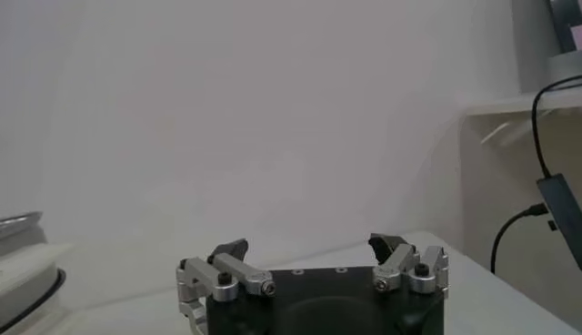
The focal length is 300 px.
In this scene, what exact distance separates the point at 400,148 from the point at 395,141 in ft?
0.057

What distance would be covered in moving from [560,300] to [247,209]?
0.608 m

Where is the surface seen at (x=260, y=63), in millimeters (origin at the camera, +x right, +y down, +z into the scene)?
(-56, -189, 514)

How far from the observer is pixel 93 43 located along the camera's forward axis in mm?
499

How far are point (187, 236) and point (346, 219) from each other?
302 millimetres

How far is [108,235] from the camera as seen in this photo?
55.9 centimetres

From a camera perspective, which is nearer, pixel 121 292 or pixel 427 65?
pixel 427 65

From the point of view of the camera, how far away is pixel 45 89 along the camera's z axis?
0.510 meters

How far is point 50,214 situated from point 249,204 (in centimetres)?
36.3

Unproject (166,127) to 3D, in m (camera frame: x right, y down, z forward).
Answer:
(-0.223, -0.080, 0.526)

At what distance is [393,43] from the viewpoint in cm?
51.6

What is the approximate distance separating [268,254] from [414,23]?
49.2 centimetres

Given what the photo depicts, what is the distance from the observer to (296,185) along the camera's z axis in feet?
1.824

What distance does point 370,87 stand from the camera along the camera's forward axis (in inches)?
20.83

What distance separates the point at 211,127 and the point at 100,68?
21.0cm

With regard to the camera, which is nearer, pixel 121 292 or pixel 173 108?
pixel 173 108

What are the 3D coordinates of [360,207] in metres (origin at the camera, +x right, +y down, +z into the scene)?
(0.127, 0.064, 0.569)

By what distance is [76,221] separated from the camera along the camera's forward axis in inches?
21.62

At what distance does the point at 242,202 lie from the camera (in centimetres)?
55.8

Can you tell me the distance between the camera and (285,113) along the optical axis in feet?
1.741
